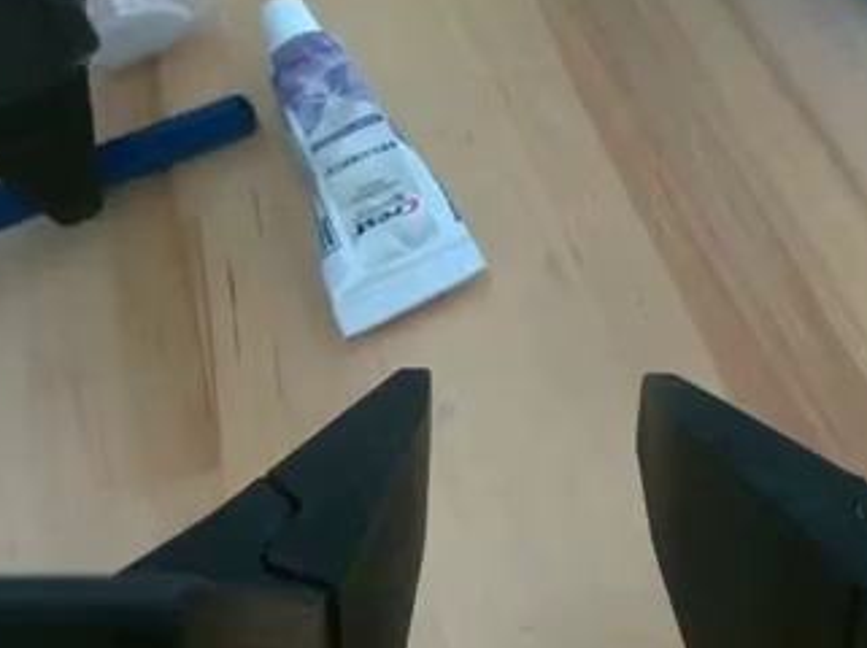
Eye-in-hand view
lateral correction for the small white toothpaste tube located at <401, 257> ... Left
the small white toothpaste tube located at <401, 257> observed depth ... 0.206 meters
